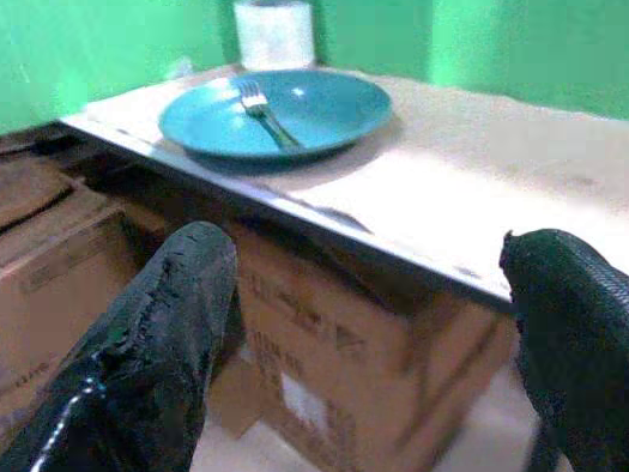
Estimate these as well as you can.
Could you estimate how far the spot at pixel column 174, row 126 is from the camera, in inches? Return JSON. Answer: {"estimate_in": 18.0}
For this image, is the camera closer to the plate located at column 274, row 112 or not, when compared with the spot at pixel column 217, row 16? Return JSON. Answer: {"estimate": true}
So is the spot at pixel column 72, row 114 further from the camera than 17 inches, would you say? Return JSON. Answer: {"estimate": true}
The spot at pixel column 279, row 274 and the spot at pixel column 560, row 357: which one is nearer to the camera? Return JSON. Answer: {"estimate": "spot at pixel column 560, row 357"}
